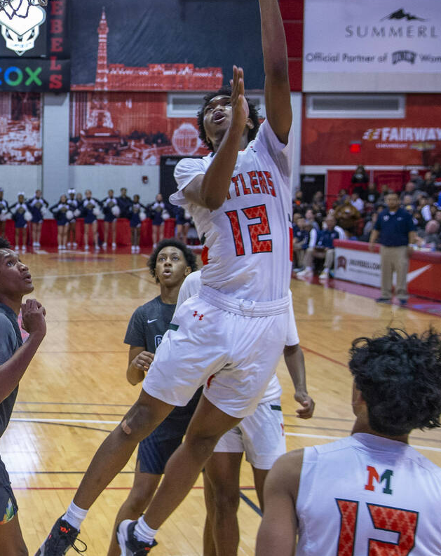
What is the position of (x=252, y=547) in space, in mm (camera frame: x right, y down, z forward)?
(180, 1539, 5135)

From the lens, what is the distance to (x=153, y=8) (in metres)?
28.2

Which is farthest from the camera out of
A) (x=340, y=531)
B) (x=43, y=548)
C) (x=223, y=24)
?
(x=223, y=24)

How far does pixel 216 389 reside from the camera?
144 inches

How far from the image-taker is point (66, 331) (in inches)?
489

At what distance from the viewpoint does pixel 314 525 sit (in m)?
2.12

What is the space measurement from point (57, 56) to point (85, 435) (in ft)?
72.5

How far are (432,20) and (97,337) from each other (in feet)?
67.5

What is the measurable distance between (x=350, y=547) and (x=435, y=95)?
1132 inches

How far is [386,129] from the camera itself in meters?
29.5

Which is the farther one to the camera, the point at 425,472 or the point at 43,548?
the point at 43,548

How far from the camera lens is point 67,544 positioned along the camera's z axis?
3515 millimetres

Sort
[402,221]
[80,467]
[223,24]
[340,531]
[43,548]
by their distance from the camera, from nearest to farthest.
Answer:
[340,531] → [43,548] → [80,467] → [402,221] → [223,24]

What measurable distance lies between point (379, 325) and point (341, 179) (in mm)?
16644

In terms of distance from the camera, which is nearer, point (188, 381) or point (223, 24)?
point (188, 381)

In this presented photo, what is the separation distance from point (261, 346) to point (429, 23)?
88.8 ft

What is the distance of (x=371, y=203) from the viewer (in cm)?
2579

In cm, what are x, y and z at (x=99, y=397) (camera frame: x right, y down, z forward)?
(-118, 116, 873)

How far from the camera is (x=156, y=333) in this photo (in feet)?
15.4

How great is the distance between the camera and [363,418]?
224 centimetres

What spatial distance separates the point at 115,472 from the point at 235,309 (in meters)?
0.83

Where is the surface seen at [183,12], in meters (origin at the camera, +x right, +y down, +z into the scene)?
(-1.17, -8.28, 28.31)

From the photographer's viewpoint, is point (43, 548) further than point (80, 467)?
No
